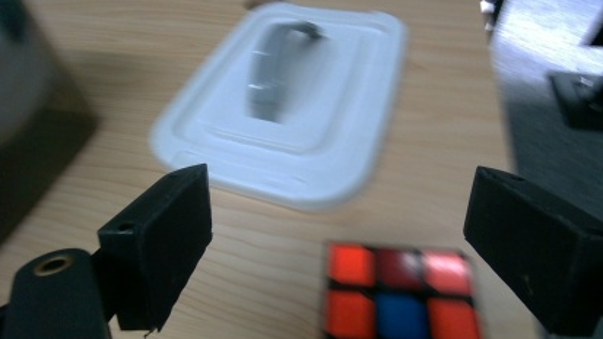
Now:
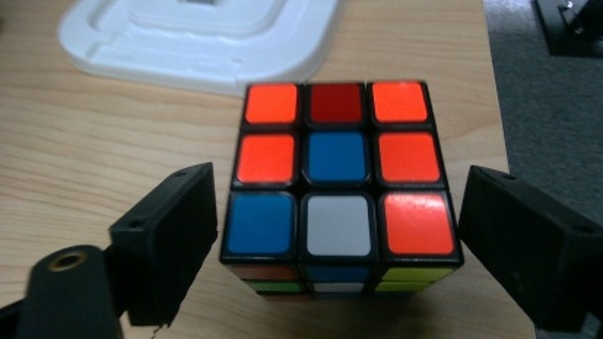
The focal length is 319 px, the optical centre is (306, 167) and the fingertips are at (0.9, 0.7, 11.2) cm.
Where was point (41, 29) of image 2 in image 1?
[136, 130]
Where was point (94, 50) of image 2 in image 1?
[179, 157]
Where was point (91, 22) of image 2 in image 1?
[177, 131]
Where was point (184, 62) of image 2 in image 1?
[254, 175]
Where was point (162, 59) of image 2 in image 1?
[235, 171]
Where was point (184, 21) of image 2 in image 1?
[252, 136]
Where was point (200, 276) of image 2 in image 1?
out of view
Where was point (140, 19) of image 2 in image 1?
[217, 131]
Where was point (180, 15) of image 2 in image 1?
[249, 130]
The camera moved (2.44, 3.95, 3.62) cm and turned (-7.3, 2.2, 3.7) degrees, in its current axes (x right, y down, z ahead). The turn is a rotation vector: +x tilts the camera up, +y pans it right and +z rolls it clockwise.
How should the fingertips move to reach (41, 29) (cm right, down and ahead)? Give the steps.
Match in image 1: (136, 130)
Lens distortion: small
Corrected for the turn = (136, 130) rotated by (7.3, -2.2, -3.7) degrees = (113, 99)
Parallax in x = 113 - 41 = 72 px
Pixels from centre = 113 - 306 = -193 px
Depth = (focal length * move right - pixels from centre * move ahead) / parallax = (319 * 2.44 - (-193) * 3.62) / 72 = (778.36 - (-698.66)) / 72 = 1477.02 / 72 = 20.5 cm
Right of the camera ≈ -17.2 cm
Down from the camera ≈ -9.0 cm
Offset = (right, down, depth) - fingertips = (-17.2, -9.0, 20.5) - (0.9, 0.7, 11.2) = (-18.1, -9.7, 9.3) cm
Would the fingertips close on that exact spot? no
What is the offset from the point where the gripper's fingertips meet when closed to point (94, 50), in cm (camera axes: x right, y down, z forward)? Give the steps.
Match in image 1: (179, 157)
Lens distortion: small
Corrected for the turn = (179, 157) rotated by (7.3, -2.2, -3.7) degrees = (161, 124)
Parallax in y = 124 - 50 = 74 px
Pixels from centre = 124 - 167 = -43 px
Depth = (focal length * move down - pixels from centre * move ahead) / parallax = (319 * 3.95 - (-43) * 3.62) / 74 = (1260.05 - (-155.66)) / 74 = 1415.71 / 74 = 19.1 cm
Right of the camera ≈ -12.8 cm
Down from the camera ≈ -7.1 cm
Offset = (right, down, depth) - fingertips = (-12.8, -7.1, 19.1) - (0.9, 0.7, 11.2) = (-13.7, -7.8, 7.9) cm
Would the fingertips close on that exact spot? no
